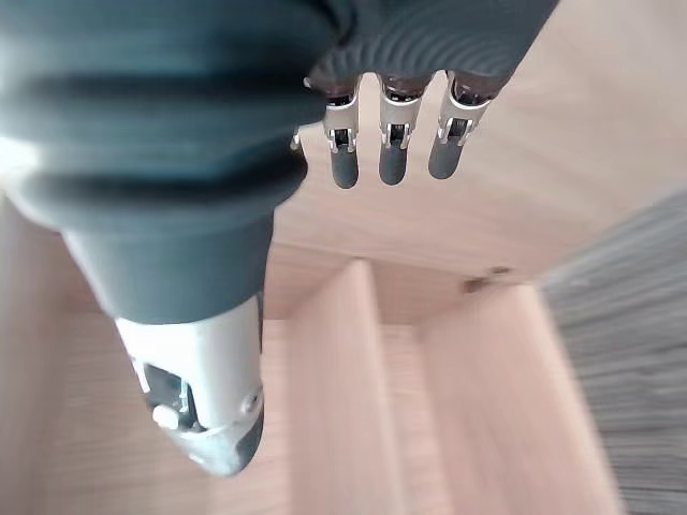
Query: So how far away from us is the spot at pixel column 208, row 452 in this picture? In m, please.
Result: 0.128 m
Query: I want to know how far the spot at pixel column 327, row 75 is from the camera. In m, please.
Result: 0.077 m
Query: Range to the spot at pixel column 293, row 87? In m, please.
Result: 0.060 m
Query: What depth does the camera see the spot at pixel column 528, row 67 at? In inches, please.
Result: 13.4 in
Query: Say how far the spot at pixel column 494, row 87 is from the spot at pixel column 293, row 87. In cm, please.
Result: 10.3 cm
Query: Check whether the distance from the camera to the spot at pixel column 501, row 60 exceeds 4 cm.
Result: yes
